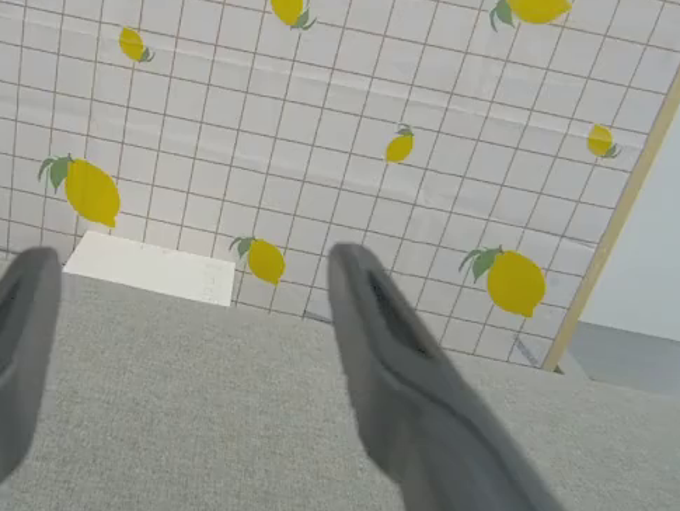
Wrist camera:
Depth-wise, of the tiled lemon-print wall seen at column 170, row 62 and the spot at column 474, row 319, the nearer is the tiled lemon-print wall seen at column 170, row 62.
